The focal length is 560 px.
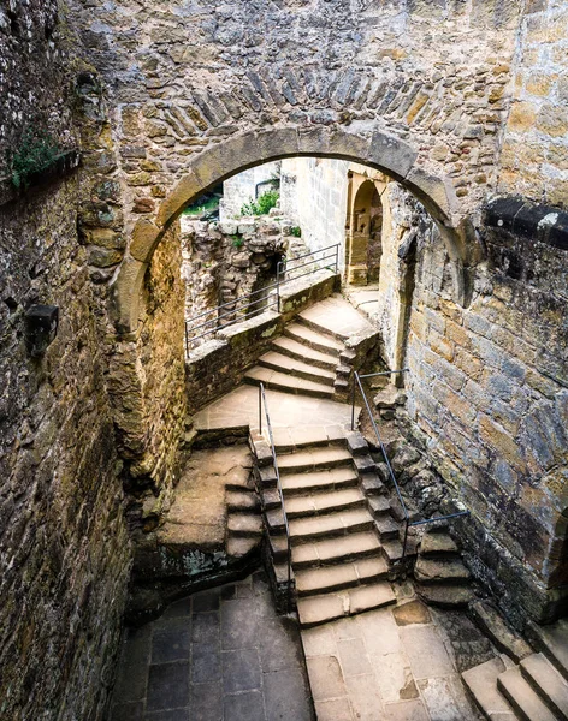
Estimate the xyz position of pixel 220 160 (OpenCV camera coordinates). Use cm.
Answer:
(-47, -149, 413)

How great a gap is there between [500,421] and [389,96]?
9.12 feet

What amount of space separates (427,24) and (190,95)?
179 centimetres

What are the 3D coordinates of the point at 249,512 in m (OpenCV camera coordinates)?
(-0.36, 1.60, 5.83)

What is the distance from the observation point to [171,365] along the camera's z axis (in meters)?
5.80

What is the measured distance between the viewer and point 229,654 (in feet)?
16.3

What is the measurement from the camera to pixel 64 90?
12.1 ft

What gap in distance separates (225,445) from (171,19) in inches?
176

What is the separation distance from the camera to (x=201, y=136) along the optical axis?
4070 millimetres

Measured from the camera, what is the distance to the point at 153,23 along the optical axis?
3777mm

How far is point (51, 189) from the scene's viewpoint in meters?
3.48

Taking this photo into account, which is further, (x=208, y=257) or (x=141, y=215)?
(x=208, y=257)

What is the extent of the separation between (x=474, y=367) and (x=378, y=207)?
16.8 feet

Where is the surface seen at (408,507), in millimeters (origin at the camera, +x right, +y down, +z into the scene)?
(1310, 1550, 5840)

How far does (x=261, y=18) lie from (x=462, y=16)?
57.2 inches

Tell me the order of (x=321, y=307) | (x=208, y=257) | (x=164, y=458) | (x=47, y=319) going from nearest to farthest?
(x=47, y=319), (x=164, y=458), (x=321, y=307), (x=208, y=257)

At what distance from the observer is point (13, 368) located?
111 inches

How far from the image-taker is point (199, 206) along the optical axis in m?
19.9

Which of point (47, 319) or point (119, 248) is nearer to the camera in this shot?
point (47, 319)

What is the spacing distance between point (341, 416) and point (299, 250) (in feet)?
17.7

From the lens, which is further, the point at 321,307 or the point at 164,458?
the point at 321,307

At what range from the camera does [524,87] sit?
13.4 feet

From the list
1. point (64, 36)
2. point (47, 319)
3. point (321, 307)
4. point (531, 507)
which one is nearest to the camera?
point (47, 319)
